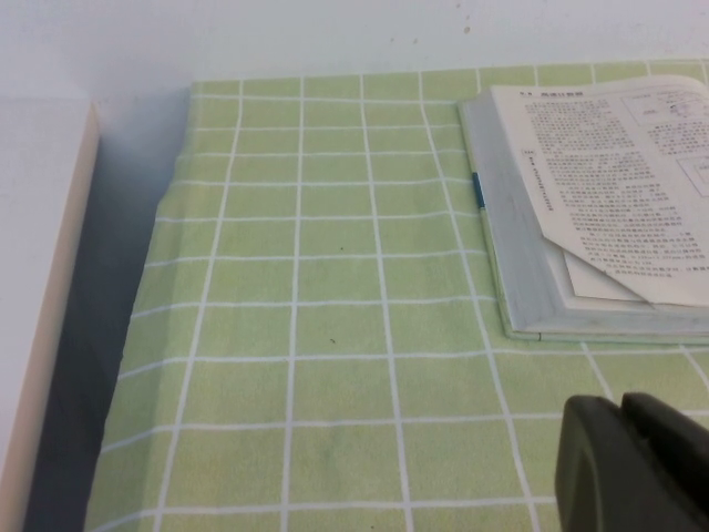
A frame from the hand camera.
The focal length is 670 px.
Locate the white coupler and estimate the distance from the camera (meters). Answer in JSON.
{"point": null, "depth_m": null}
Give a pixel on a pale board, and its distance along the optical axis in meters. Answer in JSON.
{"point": [39, 300], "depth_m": 0.381}
